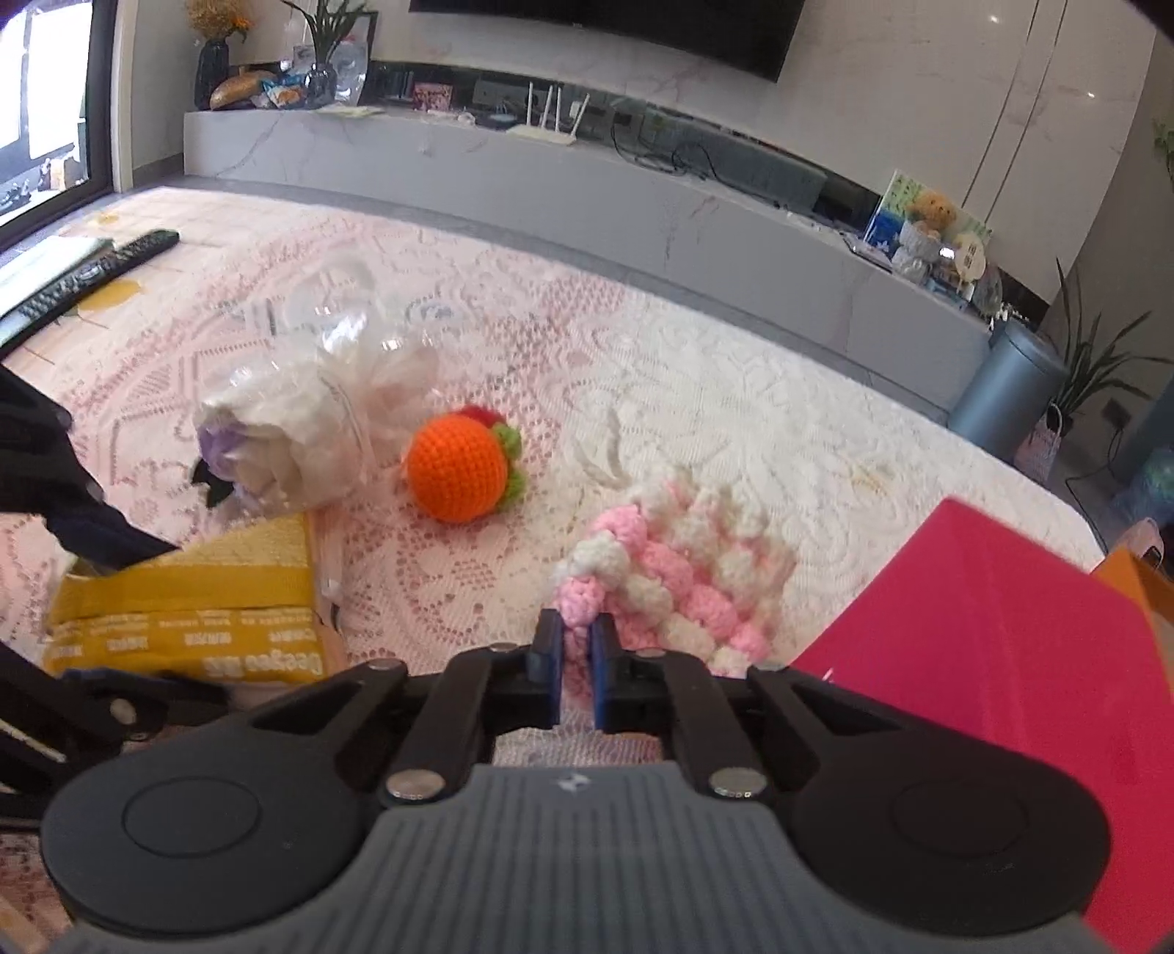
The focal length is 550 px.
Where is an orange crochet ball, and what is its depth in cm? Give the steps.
Location: (458, 468)
Endpoints: (432, 420), (480, 516)
Size in the image = sqrt((480 - 432)**2 + (516 - 420)**2) = 107 px
Actual size ~ 4.1 cm
Distance = focal length * actual size / size in the image = 550 * 4.1 / 107 = 21.1 cm
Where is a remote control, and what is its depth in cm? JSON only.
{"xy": [148, 243], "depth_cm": 34.1}
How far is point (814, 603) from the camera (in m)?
0.23
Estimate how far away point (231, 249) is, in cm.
36.5
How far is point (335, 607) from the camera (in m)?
0.18
